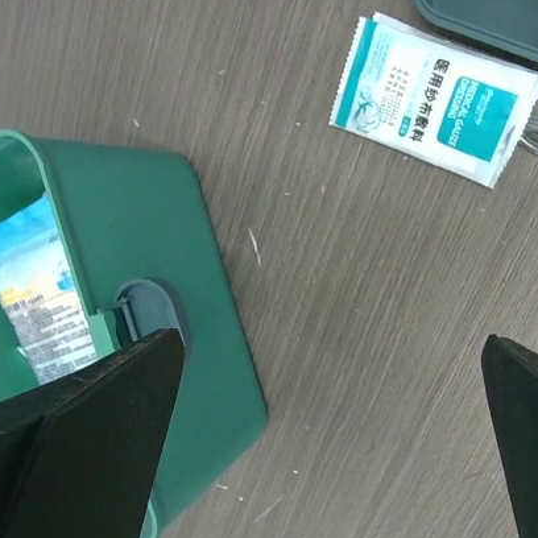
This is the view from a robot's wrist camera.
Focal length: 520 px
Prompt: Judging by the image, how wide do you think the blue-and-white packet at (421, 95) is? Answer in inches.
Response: around 2.3 inches

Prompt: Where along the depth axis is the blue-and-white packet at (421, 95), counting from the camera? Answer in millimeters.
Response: around 273 millimeters

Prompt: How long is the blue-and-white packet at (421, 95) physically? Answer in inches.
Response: around 4.1 inches

